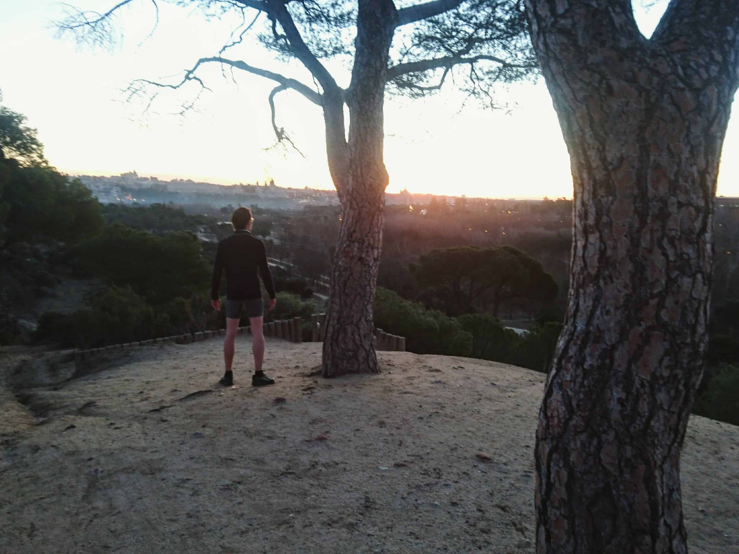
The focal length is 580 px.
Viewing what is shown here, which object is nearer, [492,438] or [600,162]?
[600,162]

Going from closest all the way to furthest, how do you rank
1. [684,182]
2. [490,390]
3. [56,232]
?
[684,182] < [490,390] < [56,232]

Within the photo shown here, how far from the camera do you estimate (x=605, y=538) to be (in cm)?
188

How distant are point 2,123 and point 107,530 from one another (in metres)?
13.3

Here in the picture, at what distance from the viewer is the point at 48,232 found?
48.9ft

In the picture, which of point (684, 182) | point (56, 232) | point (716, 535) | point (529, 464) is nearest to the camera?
point (684, 182)

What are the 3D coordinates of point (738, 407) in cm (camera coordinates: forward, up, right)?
(565, -128, 362)

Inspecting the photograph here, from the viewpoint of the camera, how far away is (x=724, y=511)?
9.82 ft

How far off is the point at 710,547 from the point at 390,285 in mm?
18477

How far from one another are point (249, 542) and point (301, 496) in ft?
1.57

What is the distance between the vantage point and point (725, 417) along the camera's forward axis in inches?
225

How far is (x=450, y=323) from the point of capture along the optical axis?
366 inches

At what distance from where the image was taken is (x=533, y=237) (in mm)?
26455

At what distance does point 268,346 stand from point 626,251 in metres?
7.10

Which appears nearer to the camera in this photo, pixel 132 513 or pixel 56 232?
pixel 132 513

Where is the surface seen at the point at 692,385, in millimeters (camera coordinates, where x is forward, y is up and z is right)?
(1827, -343, 1024)

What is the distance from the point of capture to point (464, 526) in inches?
109

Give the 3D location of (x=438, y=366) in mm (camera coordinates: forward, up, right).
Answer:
(6213, -952, 740)

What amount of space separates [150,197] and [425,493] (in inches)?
2465

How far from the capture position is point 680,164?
175cm

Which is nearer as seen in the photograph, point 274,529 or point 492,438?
point 274,529

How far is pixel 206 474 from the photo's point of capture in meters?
3.33

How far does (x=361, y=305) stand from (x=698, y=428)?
120 inches
